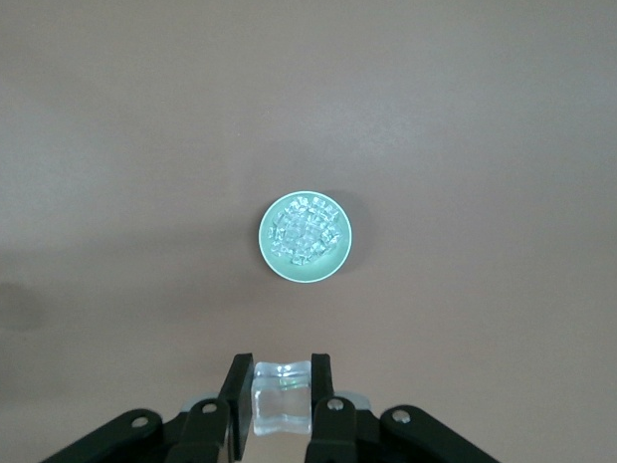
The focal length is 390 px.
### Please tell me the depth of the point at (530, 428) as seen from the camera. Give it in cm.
About 66.9cm.

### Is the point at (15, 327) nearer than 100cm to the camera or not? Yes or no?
Yes

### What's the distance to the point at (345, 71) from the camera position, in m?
It's roughly 0.575m from the lens.

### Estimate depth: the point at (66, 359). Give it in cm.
It's about 64.3cm away.

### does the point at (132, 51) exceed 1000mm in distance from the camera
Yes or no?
No

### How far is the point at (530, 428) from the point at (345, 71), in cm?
The distance is about 68.1cm.

